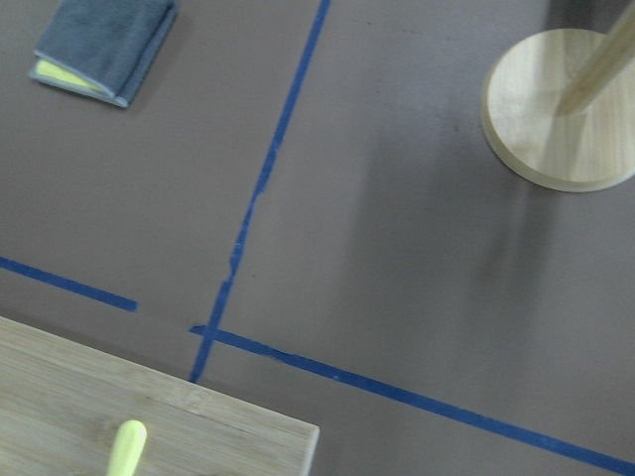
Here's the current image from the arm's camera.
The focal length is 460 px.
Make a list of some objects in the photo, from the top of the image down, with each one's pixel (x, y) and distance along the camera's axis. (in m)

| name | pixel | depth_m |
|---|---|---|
| folded gray cloth | [104, 50] | 0.455 |
| round wooden stand | [558, 109] | 0.392 |
| wooden board | [63, 404] | 0.378 |

